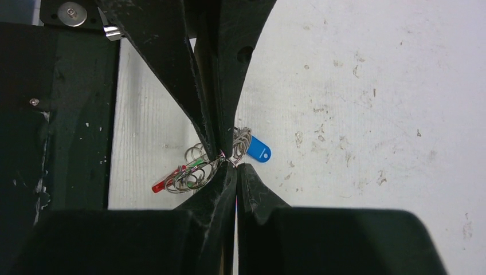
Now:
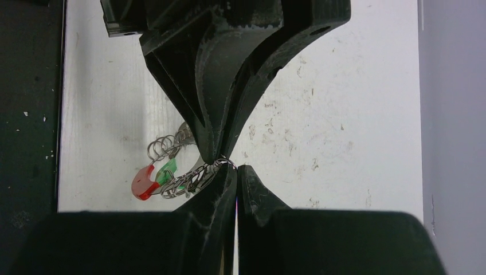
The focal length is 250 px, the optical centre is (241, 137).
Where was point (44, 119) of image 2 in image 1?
[100, 129]
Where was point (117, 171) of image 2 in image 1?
[159, 177]
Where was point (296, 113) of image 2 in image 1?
[354, 117]
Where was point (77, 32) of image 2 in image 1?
[128, 52]
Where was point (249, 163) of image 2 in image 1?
[295, 174]
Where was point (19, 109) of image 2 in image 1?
[83, 120]
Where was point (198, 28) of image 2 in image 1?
moved
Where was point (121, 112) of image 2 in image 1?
[163, 121]
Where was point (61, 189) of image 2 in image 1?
[111, 191]
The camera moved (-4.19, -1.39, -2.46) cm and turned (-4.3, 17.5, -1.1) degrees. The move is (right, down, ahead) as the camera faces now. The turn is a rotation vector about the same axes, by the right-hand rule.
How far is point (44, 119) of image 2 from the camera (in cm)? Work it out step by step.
In image 1: (100, 129)
Lens distortion: small
Without the rotation = (100, 129) rotated by (4.3, -17.5, 1.1) degrees = (-28, 101)
Parallax in x = -28 - 44 = -72 px
Pixels from centre = -28 - 241 = -269 px
Depth = (focal length * move right - pixels from centre * move ahead) / parallax = (250 * (-4.19) - (-269) * (-2.46)) / (-72) = (-1047.5 - 661.74) / (-72) = -1709.24 / (-72) = 23.7 cm
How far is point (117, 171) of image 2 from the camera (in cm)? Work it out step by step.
In image 1: (159, 177)
Lens distortion: small
Without the rotation = (159, 177) rotated by (4.3, -17.5, 1.1) degrees = (62, 160)
Parallax in x = 62 - 117 = -55 px
Pixels from centre = 62 - 241 = -179 px
Depth = (focal length * move right - pixels from centre * move ahead) / parallax = (250 * (-4.19) - (-179) * (-2.46)) / (-55) = (-1047.5 - 440.34) / (-55) = -1487.84 / (-55) = 27.1 cm
